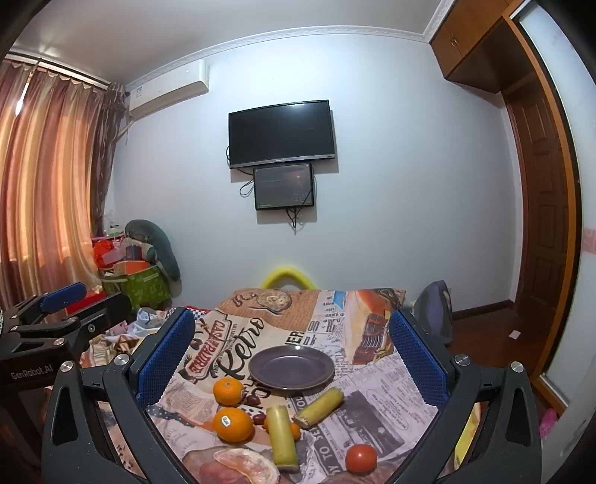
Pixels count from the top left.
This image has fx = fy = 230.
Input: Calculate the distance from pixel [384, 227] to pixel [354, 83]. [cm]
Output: Approximately 109.3 cm.
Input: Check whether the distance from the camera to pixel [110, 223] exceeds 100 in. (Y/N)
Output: N.
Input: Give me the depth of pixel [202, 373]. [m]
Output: Approximately 0.450 m.
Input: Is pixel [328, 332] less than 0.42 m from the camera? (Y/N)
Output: N.
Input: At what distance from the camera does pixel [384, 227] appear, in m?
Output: Approximately 1.482 m.
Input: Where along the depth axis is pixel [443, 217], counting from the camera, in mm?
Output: Approximately 1410 mm.
